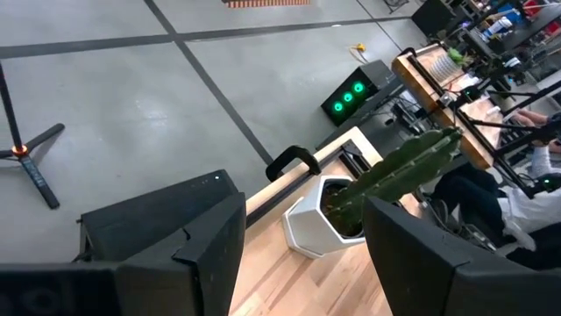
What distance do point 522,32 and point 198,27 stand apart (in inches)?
114.28

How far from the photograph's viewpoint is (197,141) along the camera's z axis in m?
1.609

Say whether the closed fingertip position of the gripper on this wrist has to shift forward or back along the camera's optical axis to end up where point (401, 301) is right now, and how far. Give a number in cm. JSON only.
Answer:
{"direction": "back", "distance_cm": 3.1}

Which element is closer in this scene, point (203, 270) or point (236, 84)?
point (203, 270)

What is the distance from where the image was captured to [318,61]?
2883 mm

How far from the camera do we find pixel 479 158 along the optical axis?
150.9cm

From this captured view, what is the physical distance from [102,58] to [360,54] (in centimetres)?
291.2

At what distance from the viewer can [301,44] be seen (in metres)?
2.886

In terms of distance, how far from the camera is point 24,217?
104.7cm

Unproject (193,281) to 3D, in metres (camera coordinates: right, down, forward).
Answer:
(-0.019, 0.026, 0.060)

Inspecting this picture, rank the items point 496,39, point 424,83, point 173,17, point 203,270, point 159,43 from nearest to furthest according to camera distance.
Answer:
1. point 203,270
2. point 424,83
3. point 159,43
4. point 173,17
5. point 496,39

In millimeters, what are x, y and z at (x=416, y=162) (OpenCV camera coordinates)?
(190, 4, 400)

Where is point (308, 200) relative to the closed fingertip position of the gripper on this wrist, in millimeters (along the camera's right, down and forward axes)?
(40, 57, 426)

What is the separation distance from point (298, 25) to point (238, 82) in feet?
4.714

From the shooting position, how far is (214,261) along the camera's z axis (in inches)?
2.82

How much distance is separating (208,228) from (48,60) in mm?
1843

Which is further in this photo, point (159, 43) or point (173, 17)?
point (173, 17)

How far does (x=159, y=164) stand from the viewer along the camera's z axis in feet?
4.655

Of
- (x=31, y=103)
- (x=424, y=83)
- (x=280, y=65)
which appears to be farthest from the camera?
(x=280, y=65)

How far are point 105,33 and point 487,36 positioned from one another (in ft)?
10.778

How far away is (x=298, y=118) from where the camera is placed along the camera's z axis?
7.256 feet

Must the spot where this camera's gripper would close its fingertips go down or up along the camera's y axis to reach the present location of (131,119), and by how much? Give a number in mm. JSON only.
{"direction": "up", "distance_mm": 230}

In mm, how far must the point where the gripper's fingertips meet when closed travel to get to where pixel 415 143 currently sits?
342

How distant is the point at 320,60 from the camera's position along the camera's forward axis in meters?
2.918

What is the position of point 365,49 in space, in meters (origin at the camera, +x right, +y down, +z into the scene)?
(1.105, -1.463, 3.741)

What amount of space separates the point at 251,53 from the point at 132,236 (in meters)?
1.931

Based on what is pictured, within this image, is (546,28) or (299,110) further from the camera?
(546,28)
